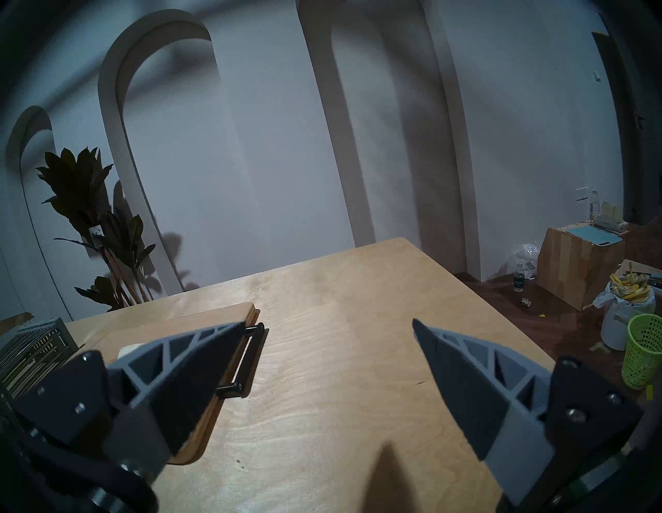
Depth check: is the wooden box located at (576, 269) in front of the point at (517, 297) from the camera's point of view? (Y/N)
Y
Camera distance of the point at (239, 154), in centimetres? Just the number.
152.8
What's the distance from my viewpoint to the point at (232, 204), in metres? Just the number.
1.624
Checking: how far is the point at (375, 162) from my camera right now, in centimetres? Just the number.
158.4
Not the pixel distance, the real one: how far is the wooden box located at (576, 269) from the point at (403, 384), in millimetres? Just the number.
1490
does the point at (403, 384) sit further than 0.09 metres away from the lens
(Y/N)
Y
